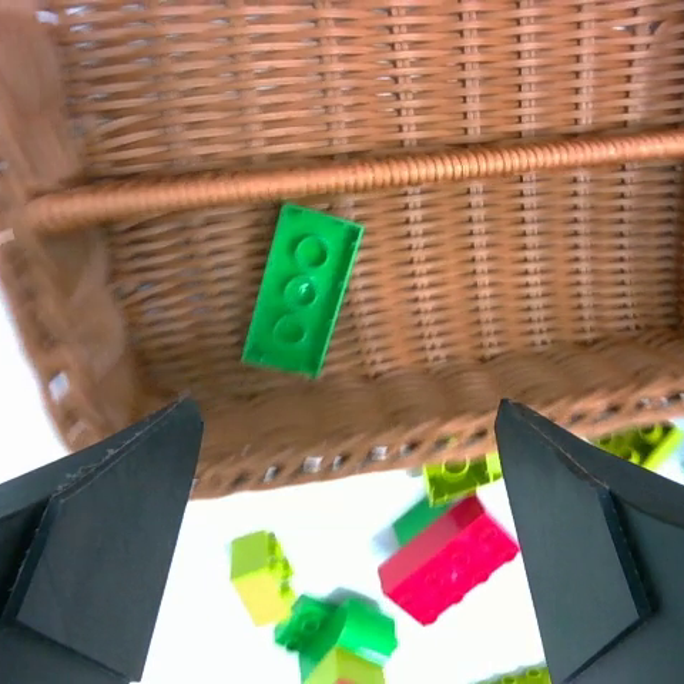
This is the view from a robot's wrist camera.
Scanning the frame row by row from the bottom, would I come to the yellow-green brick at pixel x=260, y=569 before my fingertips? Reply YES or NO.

YES.

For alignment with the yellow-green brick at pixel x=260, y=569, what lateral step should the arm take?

Probably 44 mm left.

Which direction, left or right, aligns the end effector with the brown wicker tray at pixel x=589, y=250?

Right!

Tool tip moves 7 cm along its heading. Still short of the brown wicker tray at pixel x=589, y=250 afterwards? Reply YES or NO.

YES

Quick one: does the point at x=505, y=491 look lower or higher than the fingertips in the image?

The point at x=505, y=491 is lower in the image.

